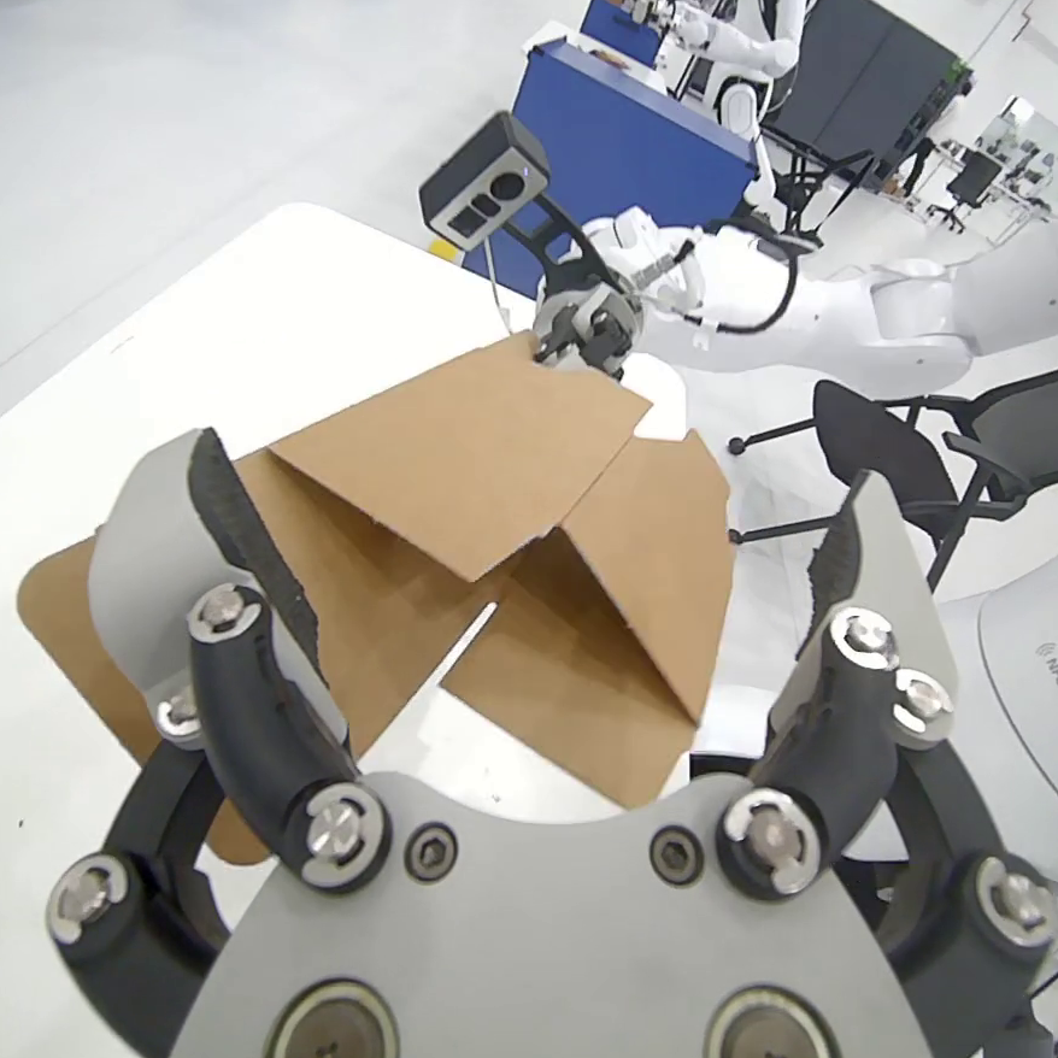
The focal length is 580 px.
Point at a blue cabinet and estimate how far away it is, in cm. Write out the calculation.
Position in the image: (619, 127)
Opposite edges: (516, 102), (730, 215)
Span in pixels = sqrt((730 - 516)^2 + (215 - 102)^2) = 242 px
Actual span: about 61.3 cm
Depth = focal length * actual span / span in pixels = 580 * 61.3 / 242 = 146.9 cm
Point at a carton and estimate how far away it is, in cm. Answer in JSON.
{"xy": [475, 500], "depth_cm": 16.8}
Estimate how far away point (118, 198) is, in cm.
164.1
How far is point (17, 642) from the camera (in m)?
0.333
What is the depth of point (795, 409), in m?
2.399
